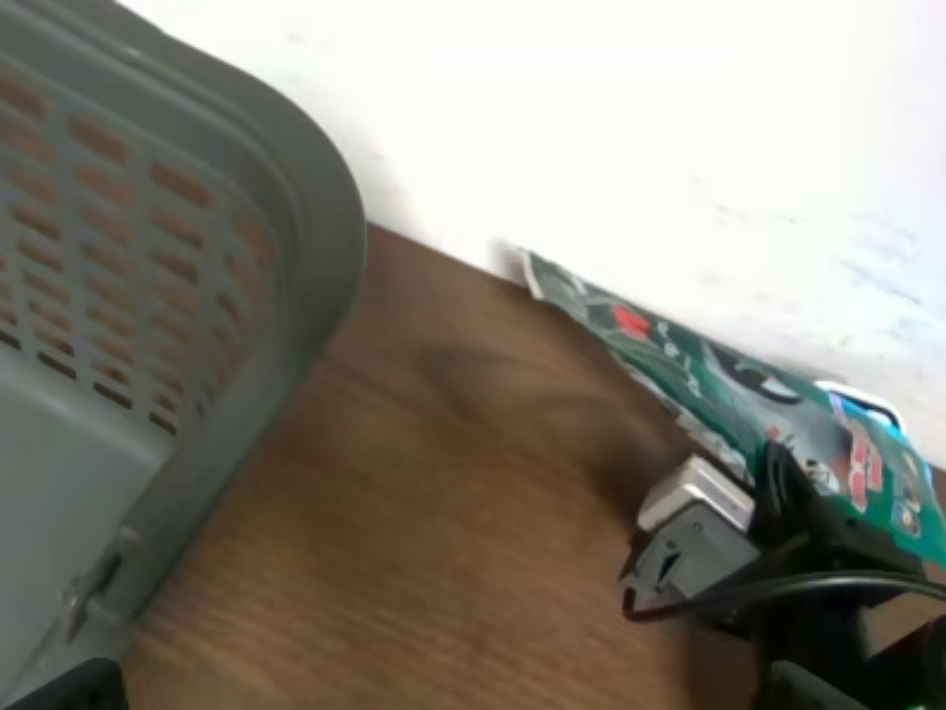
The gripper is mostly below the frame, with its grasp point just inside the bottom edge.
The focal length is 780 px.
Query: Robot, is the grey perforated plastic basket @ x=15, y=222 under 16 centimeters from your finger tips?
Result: No.
